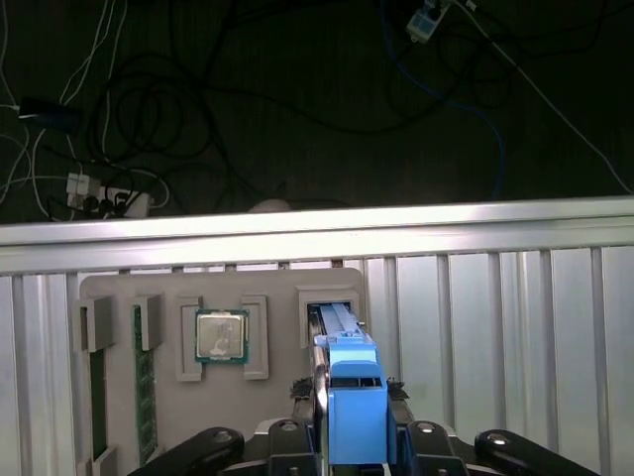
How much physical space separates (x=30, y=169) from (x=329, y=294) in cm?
120.9

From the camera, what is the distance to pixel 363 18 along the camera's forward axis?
1.090 metres

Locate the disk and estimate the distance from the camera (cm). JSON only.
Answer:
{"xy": [347, 347], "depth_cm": 15.5}

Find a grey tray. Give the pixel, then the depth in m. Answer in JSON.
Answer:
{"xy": [278, 288], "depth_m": 0.285}

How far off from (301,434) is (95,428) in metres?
0.234

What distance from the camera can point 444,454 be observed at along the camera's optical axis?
9.7cm

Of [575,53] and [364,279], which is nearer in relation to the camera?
[364,279]

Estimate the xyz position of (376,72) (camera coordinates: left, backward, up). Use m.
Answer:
(-0.169, -1.097, 0.477)

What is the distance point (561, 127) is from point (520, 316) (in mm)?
1061

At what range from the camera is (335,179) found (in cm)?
110.3

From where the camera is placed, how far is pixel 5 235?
28.5 centimetres

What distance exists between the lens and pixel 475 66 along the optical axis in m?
1.106

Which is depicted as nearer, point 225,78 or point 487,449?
point 487,449

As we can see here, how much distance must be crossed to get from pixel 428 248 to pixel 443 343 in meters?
0.073

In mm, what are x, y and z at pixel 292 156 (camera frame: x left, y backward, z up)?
(68, -1099, 242)

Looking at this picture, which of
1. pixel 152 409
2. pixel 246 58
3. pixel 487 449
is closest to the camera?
pixel 487 449

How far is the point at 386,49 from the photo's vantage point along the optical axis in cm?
109.6

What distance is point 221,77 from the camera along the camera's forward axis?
1091 mm

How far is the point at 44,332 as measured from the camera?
0.942ft
